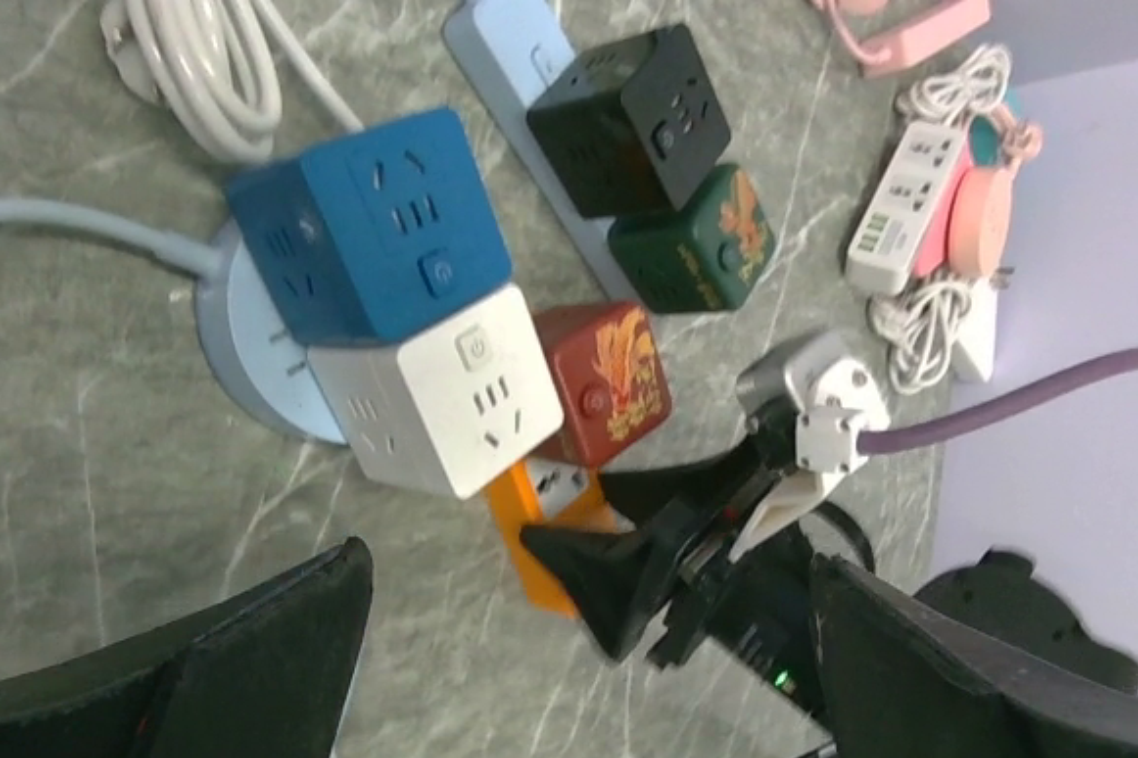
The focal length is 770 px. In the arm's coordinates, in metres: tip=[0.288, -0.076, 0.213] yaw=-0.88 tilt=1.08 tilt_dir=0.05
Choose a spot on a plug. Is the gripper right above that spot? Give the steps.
Plug: at (371, 230)
Spot straight below the gripper: (199, 484)
Error right in the picture ≈ 0.019 m
Error up in the picture ≈ 0.083 m
Picture right, in the arm's axes = (cos(yaw), sin(yaw)) = (cos(-0.88), sin(-0.88)) = (0.637, -0.771)
Picture up, in the arm's axes = (-sin(yaw), cos(yaw)) = (0.771, 0.637)
Move = error right × picture right + error up × picture up = 0.019 × (0.637, -0.771) + 0.083 × (0.771, 0.637) = (0.076, 0.038) m
Goal = tip + move = (0.288, -0.076) + (0.076, 0.038) = (0.364, -0.038) m
Distance to move = √(0.076² + 0.038²) = 0.085 m
Lined up (within 0.02 m)? 0.085 ≥ 0.02, so no
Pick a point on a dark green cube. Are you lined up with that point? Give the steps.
Dark green cube: at (692, 259)
Spot straight below the gripper: (199, 484)
Error right in the picture ≈ 0.194 m
Error up in the picture ≈ 0.100 m
Picture right, in the arm's axes = (cos(yaw), sin(yaw)) = (cos(-0.88), sin(-0.88)) = (0.637, -0.771)
Picture up, in the arm's axes = (-sin(yaw), cos(yaw)) = (0.771, 0.637)
Move = error right × picture right + error up × picture up = 0.194 × (0.637, -0.771) + 0.100 × (0.771, 0.637) = (0.201, -0.086) m
Goal = tip + move = (0.288, -0.076) + (0.201, -0.086) = (0.489, -0.162) m
Distance to move = √(0.201² + (-0.086)²) = 0.219 m
Lined up (within 0.02 m)? 0.219 ≥ 0.02, so no
